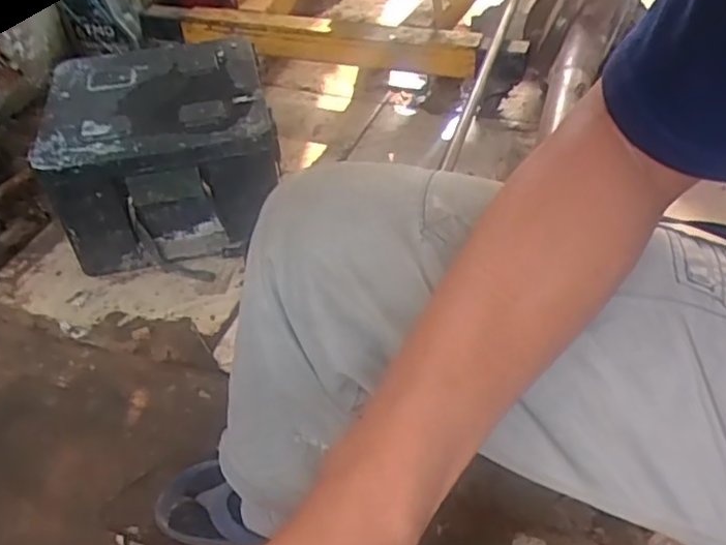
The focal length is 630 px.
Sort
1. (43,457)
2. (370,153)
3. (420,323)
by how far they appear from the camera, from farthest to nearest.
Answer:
(370,153) → (43,457) → (420,323)

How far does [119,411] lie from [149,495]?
0.132 metres

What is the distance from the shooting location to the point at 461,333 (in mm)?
280

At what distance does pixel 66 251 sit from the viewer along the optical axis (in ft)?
3.500

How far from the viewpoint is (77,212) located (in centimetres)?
94.6

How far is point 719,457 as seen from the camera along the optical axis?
1.128ft

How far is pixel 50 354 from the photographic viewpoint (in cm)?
90.6

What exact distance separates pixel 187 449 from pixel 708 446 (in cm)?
63.3

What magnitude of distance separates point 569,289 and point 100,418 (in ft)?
2.385

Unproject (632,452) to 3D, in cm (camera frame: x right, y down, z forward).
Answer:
(15.2, 10.2, 36.0)

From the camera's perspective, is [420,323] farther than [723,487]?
No

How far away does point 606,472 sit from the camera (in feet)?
1.198

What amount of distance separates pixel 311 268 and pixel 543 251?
13.6 cm

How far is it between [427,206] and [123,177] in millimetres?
697

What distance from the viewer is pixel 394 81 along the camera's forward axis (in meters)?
1.436

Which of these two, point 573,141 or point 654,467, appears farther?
point 654,467

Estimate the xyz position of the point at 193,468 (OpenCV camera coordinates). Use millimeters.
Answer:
(-203, 237, 763)

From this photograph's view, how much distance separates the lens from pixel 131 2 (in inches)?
51.51

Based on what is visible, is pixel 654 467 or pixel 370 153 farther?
pixel 370 153

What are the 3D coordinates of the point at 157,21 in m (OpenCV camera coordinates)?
(-0.432, -0.529, 1.329)

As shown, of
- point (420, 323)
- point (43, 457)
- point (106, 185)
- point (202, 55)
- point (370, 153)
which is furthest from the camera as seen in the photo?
point (370, 153)

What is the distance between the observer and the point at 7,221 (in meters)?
1.125

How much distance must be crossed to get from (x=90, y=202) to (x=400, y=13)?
3.354ft
